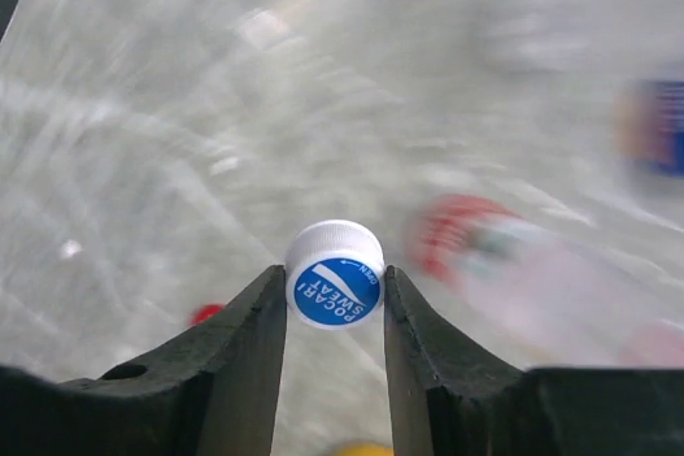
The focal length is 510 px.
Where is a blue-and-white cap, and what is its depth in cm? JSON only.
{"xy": [335, 265], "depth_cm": 13.6}
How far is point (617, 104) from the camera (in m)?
0.427
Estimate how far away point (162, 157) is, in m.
0.313
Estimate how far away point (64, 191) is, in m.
0.300
